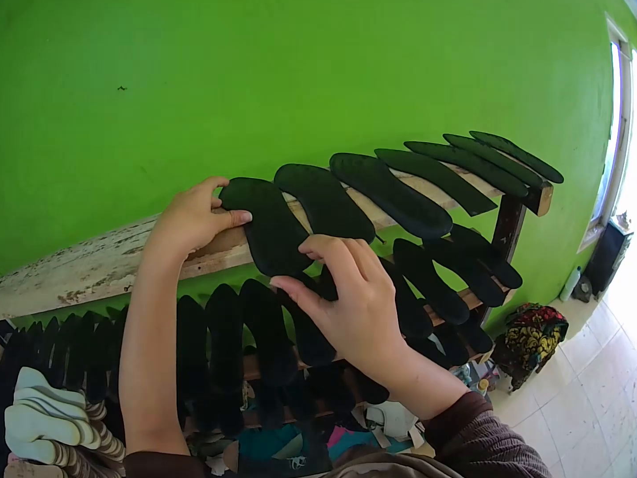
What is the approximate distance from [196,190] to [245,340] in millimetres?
288

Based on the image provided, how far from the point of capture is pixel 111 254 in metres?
0.291

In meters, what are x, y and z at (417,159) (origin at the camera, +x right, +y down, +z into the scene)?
(0.151, -0.118, 0.381)

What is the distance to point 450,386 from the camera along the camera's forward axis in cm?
27.4

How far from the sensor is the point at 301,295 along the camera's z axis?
21.8cm

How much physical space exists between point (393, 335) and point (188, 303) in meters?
0.456

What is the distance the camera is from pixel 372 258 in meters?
0.204

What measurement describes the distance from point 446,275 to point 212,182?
44.7 cm

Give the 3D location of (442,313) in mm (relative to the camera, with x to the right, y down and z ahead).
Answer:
(216, 128, 424)

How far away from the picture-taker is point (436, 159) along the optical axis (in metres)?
0.375

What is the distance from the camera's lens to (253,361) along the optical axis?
39.9cm

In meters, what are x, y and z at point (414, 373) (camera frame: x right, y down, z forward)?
(0.094, 0.128, 0.228)

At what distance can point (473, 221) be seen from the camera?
585 millimetres

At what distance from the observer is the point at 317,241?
0.202 metres

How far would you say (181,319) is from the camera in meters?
0.471
